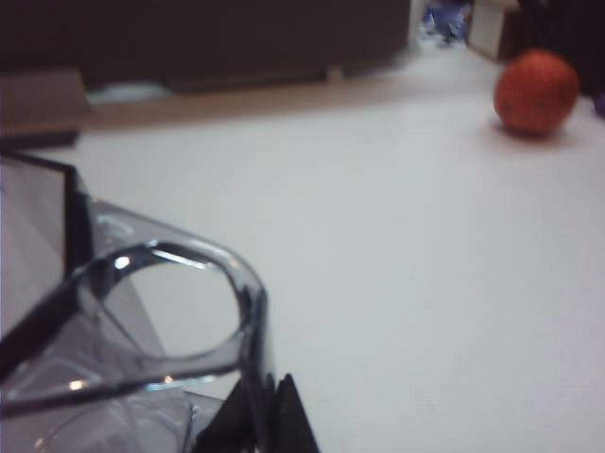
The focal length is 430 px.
<question>Point [196, 142] vs point [234, 176]: is the first one nearer the camera? (yes/no)</question>
<answer>No.</answer>
<question>Of point [218, 162] and point [388, 244], which is a longer way from the camera?</question>
<answer>Point [218, 162].</answer>
<question>How far is point [55, 71] from me, looking through this camera?</question>
<answer>Approx. 0.501 m.</answer>
<question>I'd like the distance from the camera to point [95, 80].</question>
<answer>Approx. 0.534 m.</answer>
<question>Judging from the image, how far is point [234, 176] from point [218, 162]?</question>
<answer>Approx. 0.033 m.</answer>
<question>I'd like the distance from the camera to point [488, 406].</question>
<answer>Approx. 0.210 m.</answer>
